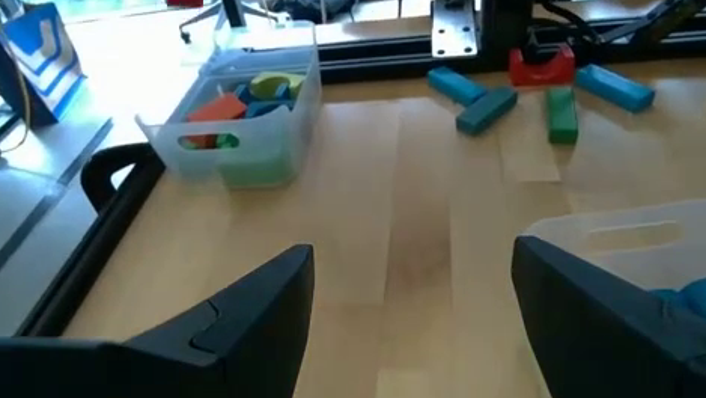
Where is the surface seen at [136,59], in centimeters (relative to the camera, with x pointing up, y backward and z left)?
(86.6, -297.5, 134.6)

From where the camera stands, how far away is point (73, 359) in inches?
1.39

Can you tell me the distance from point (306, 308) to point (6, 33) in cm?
284.2

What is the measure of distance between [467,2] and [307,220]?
0.410 m

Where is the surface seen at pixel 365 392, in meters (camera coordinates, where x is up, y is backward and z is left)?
(-0.118, -0.302, -0.007)

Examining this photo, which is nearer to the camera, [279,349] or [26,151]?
[279,349]

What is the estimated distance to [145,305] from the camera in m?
0.379

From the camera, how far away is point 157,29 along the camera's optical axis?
10.576ft

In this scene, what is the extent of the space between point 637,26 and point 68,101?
111.80 inches

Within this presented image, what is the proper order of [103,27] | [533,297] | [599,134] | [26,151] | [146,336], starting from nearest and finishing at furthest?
1. [146,336]
2. [533,297]
3. [599,134]
4. [26,151]
5. [103,27]

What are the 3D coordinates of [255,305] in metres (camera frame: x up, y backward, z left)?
(-0.015, -0.071, 0.014)

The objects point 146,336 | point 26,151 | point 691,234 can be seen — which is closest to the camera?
point 146,336

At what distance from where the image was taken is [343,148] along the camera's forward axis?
1.597ft

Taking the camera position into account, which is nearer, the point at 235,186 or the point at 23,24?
the point at 235,186

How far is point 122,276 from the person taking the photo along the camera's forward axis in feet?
1.325

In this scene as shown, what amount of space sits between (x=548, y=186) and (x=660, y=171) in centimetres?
9.1

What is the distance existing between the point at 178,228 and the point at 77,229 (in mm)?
1667

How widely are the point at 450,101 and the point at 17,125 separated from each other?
278.0cm

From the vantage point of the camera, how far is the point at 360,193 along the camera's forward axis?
1.429 feet

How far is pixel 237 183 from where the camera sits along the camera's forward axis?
0.456 m

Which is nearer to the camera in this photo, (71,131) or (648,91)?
(648,91)

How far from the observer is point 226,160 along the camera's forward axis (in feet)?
1.425

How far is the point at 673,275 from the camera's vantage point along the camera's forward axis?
292 mm
